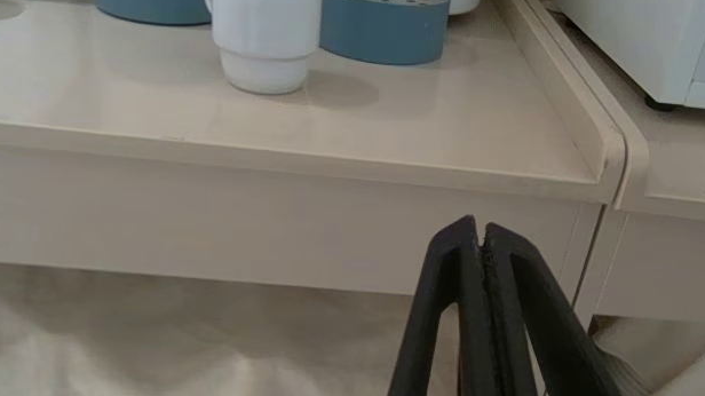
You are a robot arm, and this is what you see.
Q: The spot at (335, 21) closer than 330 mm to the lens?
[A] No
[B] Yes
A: A
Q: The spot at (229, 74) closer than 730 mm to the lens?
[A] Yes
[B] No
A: A
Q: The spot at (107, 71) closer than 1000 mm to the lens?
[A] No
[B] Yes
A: B
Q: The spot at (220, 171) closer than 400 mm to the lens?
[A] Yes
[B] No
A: B
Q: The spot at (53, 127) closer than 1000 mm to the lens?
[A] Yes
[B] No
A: A
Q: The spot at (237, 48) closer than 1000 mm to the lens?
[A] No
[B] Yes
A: B
